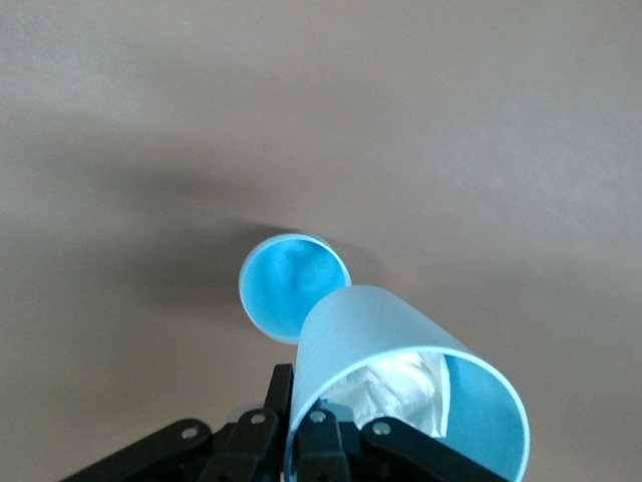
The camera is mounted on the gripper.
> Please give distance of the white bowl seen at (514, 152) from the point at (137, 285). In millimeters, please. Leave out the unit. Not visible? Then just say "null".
null
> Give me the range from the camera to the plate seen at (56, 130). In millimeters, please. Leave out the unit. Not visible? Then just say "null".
null
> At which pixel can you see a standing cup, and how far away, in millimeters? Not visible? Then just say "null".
(295, 286), 341 mm
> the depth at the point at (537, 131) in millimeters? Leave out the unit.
317
